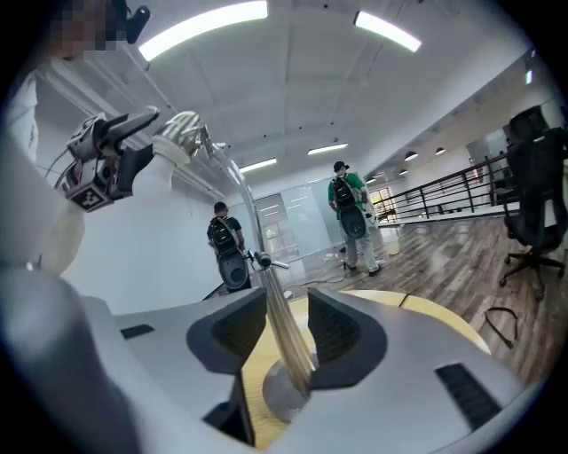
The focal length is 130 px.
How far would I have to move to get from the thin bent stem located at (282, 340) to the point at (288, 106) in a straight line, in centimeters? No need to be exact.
Around 397 centimeters.
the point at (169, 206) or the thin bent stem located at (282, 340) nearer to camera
I'd say the thin bent stem located at (282, 340).
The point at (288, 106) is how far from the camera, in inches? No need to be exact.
Estimated at 106 inches.
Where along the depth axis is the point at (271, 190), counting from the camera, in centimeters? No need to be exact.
I'd say 460 centimeters.
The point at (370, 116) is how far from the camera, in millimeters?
Estimated at 3067 millimeters.
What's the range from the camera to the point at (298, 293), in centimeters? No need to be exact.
Roughly 195 centimeters from the viewpoint.
